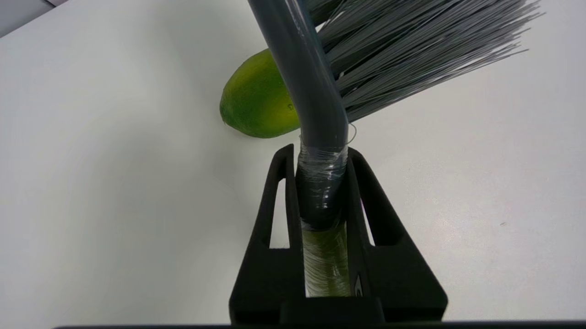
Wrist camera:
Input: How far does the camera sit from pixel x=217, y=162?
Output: 10.3 in
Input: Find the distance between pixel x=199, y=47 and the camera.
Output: 10.8 in
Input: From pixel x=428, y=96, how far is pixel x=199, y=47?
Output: 8.3 in
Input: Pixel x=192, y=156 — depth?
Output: 10.4 in
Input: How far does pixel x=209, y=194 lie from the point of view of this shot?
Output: 10.2 in
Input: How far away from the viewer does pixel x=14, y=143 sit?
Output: 10.9 in
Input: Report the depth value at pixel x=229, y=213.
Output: 10.1 in
